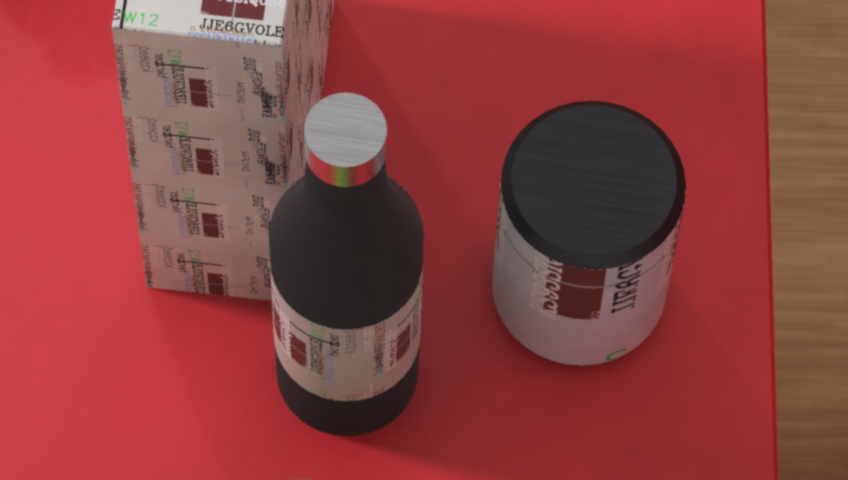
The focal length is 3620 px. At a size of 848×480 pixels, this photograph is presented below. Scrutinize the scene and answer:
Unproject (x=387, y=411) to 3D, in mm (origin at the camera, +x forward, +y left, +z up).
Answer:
(1500, 15, -71)

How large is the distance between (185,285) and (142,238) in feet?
0.154

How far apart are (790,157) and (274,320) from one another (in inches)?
42.04

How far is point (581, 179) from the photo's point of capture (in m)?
1.440

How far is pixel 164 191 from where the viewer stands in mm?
1446

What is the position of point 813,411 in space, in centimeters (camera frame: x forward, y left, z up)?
(239.7, -25.8, -11.4)

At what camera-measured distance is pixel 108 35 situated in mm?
1587

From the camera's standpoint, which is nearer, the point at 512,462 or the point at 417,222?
the point at 417,222

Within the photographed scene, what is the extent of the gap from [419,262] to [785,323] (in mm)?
1055

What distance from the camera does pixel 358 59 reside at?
1.584 metres

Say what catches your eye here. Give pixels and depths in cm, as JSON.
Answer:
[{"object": "can", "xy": [586, 232], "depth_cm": 143.1}]

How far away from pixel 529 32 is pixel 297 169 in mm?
164

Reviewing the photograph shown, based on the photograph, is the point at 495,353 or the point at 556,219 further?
the point at 495,353

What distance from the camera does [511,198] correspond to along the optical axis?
1437 millimetres

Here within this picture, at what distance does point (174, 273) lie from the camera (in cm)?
152.0

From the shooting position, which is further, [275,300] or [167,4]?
[275,300]

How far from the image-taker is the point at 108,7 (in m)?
1.592

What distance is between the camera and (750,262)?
60.91 inches
